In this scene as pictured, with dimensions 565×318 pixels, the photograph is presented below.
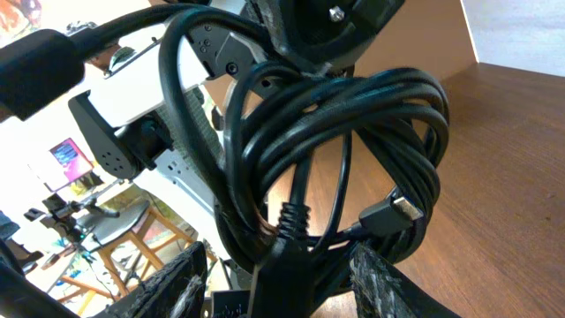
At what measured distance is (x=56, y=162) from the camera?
270.0cm

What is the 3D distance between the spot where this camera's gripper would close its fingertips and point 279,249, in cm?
0.5

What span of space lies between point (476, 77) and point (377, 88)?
0.98 m

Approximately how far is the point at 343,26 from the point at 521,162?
0.58 metres

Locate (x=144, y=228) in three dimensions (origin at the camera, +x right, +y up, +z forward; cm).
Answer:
(-91.2, -47.4, 191.2)

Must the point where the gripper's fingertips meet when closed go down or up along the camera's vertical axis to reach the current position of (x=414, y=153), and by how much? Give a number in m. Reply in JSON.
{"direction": "up", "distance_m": 0.037}

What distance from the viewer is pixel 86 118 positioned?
36.1 centimetres

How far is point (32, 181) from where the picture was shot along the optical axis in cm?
273.9

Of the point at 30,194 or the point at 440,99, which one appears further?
the point at 30,194

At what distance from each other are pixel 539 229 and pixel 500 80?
1.734ft

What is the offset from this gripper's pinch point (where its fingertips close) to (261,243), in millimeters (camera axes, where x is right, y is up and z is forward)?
(-6, 6, 3)

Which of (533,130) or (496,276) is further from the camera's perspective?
(533,130)

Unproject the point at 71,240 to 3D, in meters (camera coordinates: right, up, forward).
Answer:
(-1.133, -0.451, 1.542)

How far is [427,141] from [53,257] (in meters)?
2.06

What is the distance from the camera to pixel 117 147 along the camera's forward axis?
1.232ft

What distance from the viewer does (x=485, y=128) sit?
0.66 metres

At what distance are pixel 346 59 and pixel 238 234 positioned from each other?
9.4cm

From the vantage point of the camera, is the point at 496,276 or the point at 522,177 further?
the point at 522,177

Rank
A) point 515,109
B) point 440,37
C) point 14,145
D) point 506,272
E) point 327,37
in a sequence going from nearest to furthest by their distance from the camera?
1. point 327,37
2. point 506,272
3. point 515,109
4. point 440,37
5. point 14,145

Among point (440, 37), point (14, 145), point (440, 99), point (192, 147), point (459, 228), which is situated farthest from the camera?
point (14, 145)

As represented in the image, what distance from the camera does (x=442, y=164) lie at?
637 millimetres

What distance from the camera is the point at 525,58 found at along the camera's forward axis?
0.75m

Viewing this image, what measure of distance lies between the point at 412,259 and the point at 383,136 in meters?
0.47

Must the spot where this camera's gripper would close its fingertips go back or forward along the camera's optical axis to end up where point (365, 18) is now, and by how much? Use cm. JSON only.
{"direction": "forward", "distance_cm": 5.9}

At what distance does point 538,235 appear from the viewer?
0.42 m

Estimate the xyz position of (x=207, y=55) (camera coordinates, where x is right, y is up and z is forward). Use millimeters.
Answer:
(-67, 94, 264)

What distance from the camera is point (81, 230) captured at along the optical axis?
165.5cm
